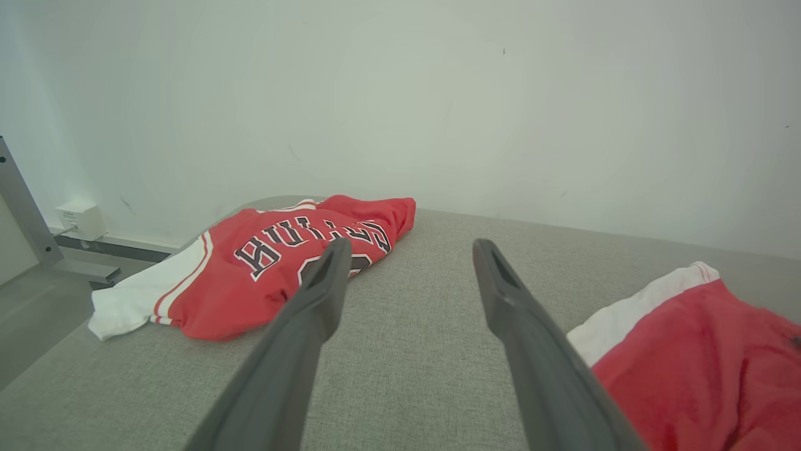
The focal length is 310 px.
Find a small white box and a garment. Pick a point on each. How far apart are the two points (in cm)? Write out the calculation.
Small white box: at (79, 213), depth ≈ 73.1 cm
Garment: at (215, 292), depth ≈ 24.0 cm
Offset in the image plane ≈ 66.5 cm
Depth offset = 73.1 - 24.0 = 49.1 cm
Distance = √(offset in the image plane² + depth offset²) = √(66.5² + 49.1²) = 82.7 cm
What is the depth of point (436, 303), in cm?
27.8
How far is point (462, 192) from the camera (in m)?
0.647
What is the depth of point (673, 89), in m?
0.528
